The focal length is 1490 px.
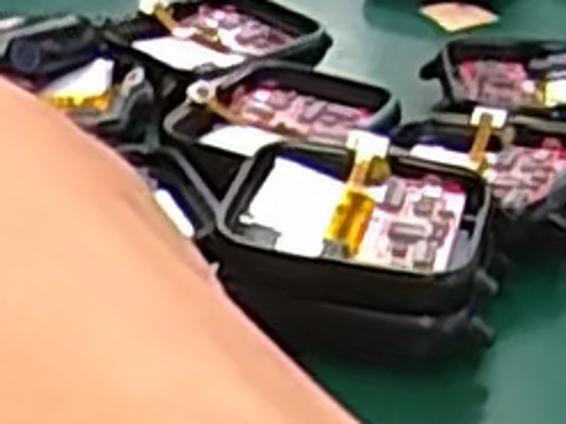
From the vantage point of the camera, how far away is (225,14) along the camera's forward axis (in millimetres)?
345

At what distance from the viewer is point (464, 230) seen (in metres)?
0.25

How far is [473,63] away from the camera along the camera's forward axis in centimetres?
32.5

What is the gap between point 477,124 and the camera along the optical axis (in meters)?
0.29

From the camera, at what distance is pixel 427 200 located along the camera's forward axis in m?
0.25

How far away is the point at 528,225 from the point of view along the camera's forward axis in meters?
0.26

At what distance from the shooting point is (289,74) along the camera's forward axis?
31.1 centimetres

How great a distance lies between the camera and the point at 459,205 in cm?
25.1
